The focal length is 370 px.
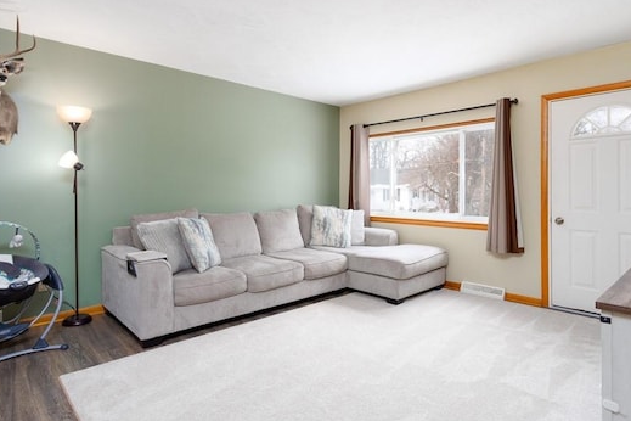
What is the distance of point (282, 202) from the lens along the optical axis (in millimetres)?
5164

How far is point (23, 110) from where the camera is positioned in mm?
3108

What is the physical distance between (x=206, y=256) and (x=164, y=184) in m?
1.12

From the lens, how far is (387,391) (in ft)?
7.31

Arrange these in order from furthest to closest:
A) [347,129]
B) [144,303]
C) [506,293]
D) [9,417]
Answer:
1. [347,129]
2. [506,293]
3. [144,303]
4. [9,417]

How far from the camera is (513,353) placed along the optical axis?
274 cm

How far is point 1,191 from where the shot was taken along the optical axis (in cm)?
305

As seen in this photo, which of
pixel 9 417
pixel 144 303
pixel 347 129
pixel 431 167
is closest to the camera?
pixel 9 417

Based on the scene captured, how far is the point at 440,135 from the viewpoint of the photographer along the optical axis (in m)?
4.73

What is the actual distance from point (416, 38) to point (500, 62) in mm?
1208

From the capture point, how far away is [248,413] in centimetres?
202

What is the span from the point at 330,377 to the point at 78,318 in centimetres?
240

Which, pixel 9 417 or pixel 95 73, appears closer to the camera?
pixel 9 417

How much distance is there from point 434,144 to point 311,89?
1.76 meters

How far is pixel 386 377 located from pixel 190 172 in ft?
9.85

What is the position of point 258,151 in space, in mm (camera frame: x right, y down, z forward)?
(-753, -783, 4825)

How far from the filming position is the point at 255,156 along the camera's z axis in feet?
15.8

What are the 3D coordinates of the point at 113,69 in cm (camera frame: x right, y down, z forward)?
(-199, -139, 358)

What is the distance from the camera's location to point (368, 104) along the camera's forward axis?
214 inches

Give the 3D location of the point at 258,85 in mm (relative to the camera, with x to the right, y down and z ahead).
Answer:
(-733, -1603, 4666)

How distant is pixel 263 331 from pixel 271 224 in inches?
62.5

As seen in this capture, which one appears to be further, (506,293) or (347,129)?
(347,129)

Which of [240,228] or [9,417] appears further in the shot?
[240,228]
